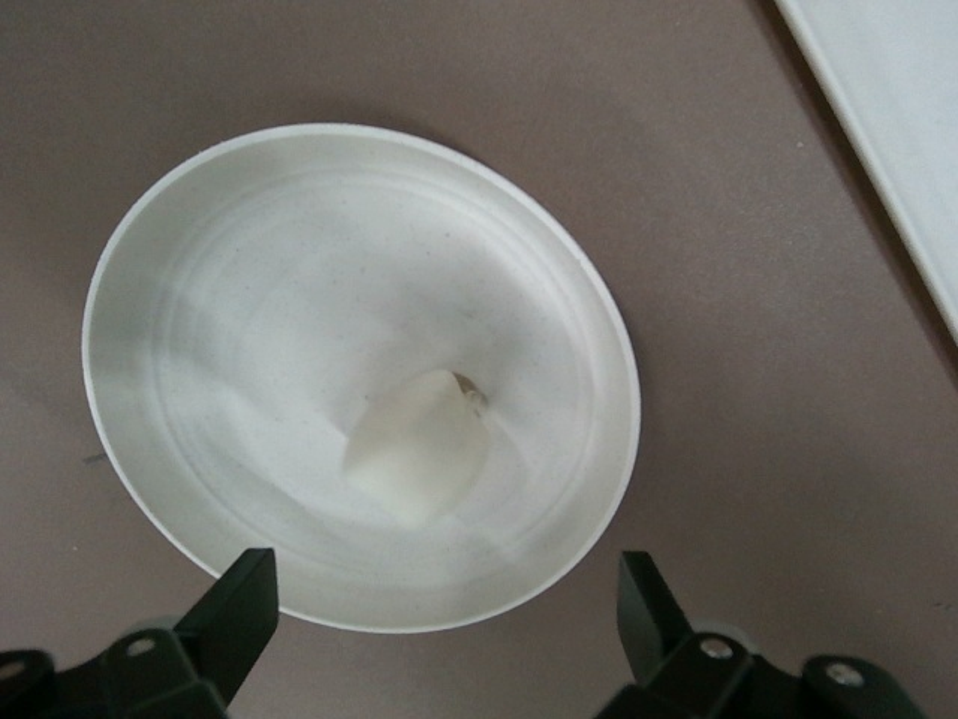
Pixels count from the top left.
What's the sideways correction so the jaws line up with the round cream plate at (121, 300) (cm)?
left by 11.4 cm

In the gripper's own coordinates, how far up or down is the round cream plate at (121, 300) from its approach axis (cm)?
up by 8.2 cm

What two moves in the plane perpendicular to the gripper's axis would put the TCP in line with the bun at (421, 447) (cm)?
left by 1.2 cm, then up by 2.8 cm

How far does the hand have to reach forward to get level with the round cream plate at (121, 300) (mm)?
41 mm

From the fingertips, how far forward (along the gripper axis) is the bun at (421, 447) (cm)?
5.0 cm

